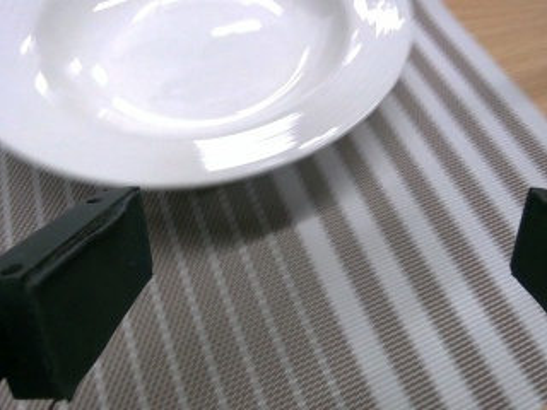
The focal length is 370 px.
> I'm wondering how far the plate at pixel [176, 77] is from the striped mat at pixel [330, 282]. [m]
Roughly 0.133 m.
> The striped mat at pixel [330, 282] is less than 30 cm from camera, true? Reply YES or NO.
YES.
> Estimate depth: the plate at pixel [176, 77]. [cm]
Depth: 20.0 cm.
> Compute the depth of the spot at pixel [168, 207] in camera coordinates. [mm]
I'd estimate 171 mm.
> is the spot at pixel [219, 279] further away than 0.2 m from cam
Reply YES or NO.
NO.
